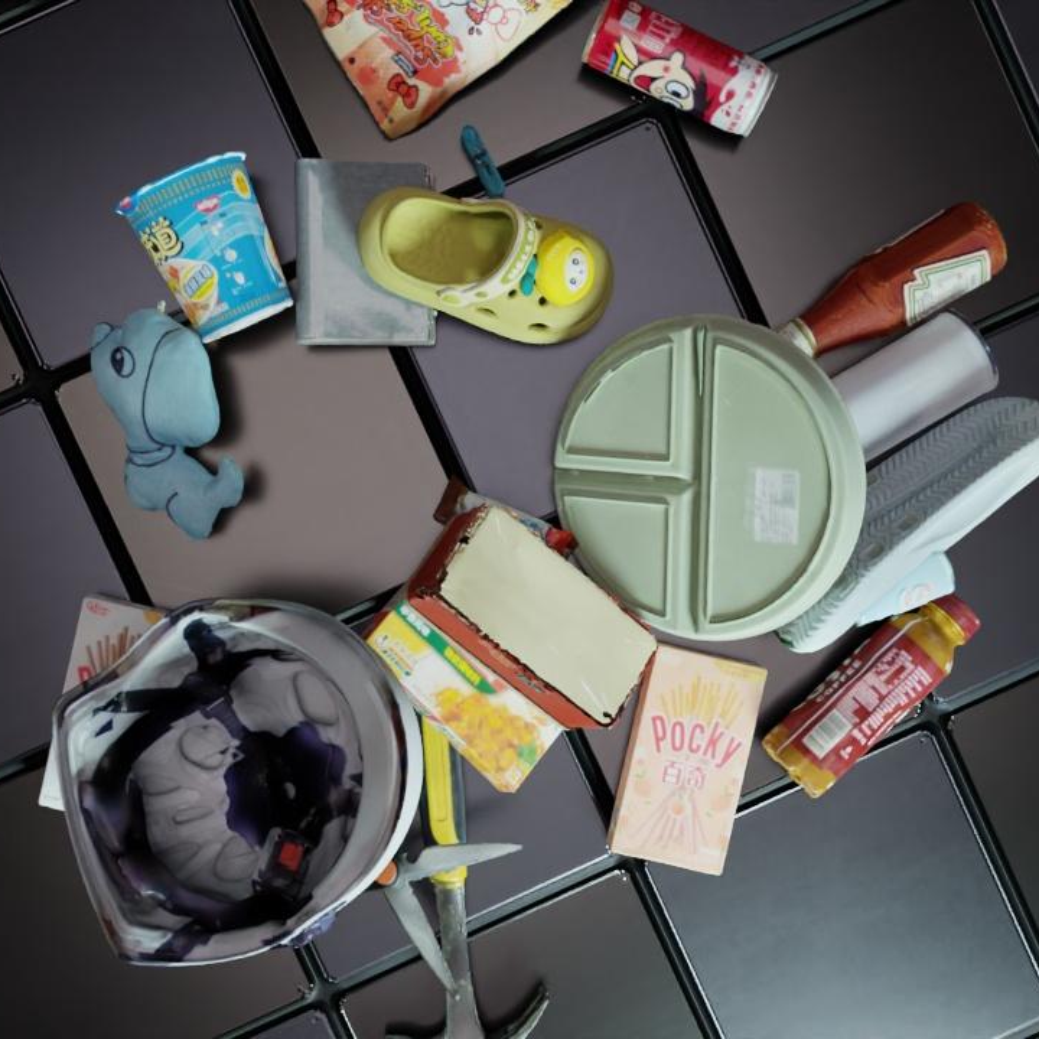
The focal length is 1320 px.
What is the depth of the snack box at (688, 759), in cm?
97.5
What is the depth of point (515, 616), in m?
0.877
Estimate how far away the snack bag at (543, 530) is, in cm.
96.3
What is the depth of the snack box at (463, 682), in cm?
94.3
